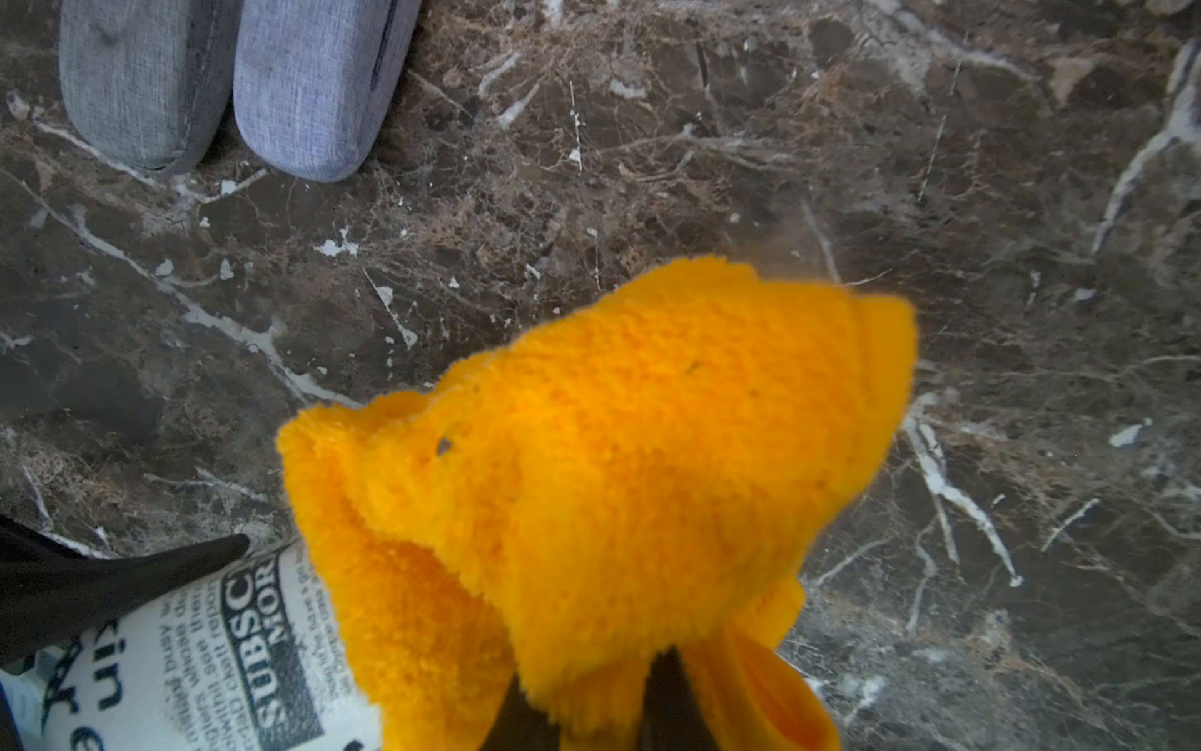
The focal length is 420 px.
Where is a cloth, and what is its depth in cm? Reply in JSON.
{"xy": [616, 422], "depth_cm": 6.4}
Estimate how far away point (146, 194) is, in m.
0.223
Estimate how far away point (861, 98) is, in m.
0.166
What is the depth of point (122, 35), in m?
0.177
